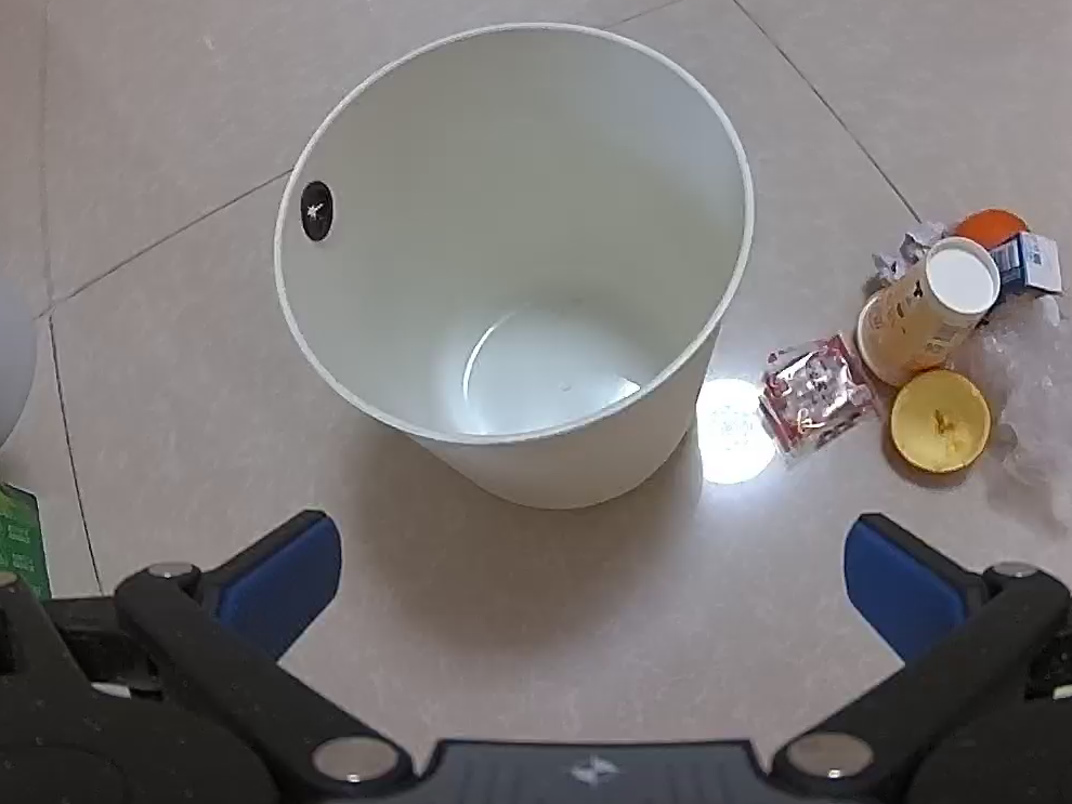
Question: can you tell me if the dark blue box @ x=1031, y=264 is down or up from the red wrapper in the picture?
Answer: up

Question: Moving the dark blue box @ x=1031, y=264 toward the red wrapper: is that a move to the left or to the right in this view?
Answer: left

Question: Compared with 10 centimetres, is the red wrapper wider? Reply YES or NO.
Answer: NO

